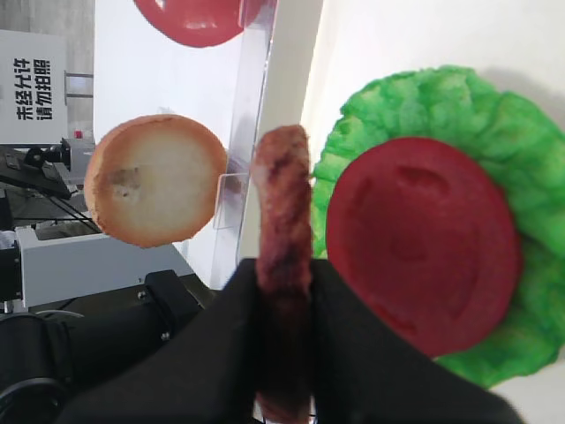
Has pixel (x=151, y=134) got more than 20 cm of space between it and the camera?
Yep.
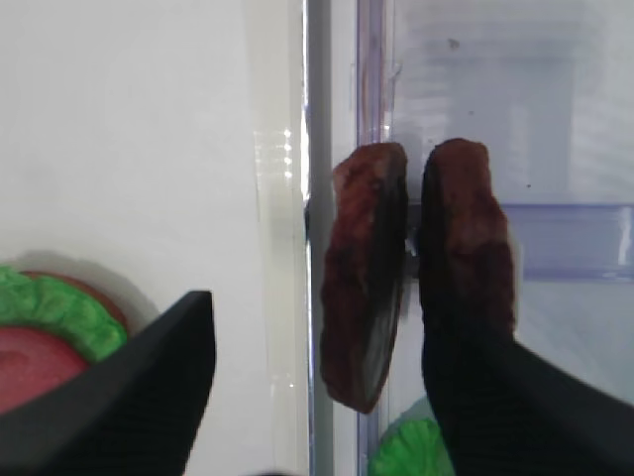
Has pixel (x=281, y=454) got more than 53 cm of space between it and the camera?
Nope.
